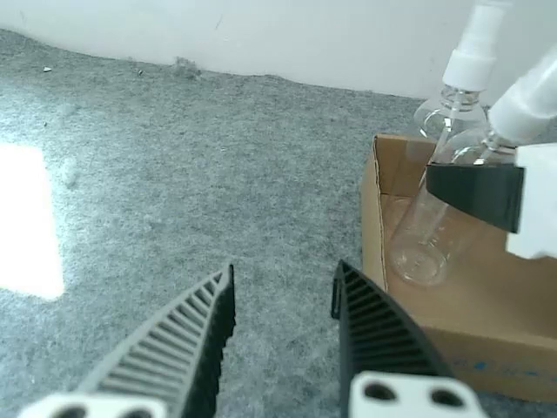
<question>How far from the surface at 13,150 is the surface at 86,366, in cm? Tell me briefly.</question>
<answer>The real-world distance between the surface at 86,366 and the surface at 13,150 is approximately 22.7 cm.</answer>
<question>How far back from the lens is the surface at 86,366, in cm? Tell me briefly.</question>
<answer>The camera is separated from the surface at 86,366 by 20.9 cm.</answer>
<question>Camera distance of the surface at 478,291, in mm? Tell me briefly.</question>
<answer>The surface at 478,291 lies at roughly 251 mm from the camera.</answer>
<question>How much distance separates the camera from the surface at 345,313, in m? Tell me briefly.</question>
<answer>The distance from the camera to the surface at 345,313 is 0.101 m.</answer>
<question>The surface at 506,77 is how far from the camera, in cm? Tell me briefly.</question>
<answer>The camera is separated from the surface at 506,77 by 40.5 cm.</answer>
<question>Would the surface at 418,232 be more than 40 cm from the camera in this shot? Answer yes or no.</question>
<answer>no</answer>
